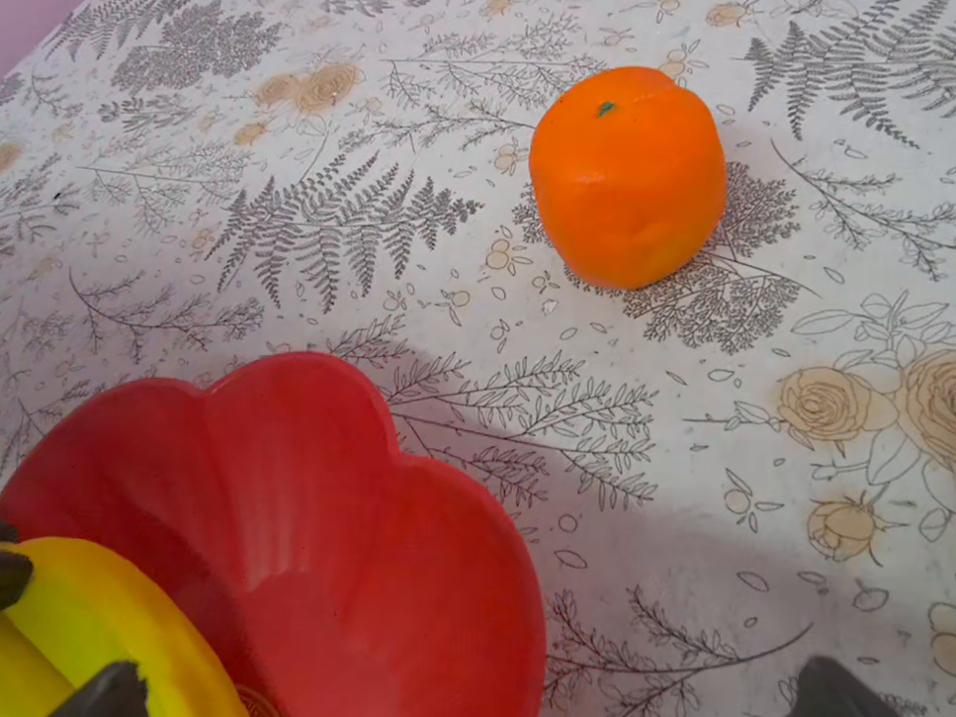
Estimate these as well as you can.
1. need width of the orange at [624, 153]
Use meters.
0.07 m
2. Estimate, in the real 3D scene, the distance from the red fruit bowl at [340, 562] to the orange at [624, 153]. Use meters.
0.16 m
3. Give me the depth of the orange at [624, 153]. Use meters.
0.23 m
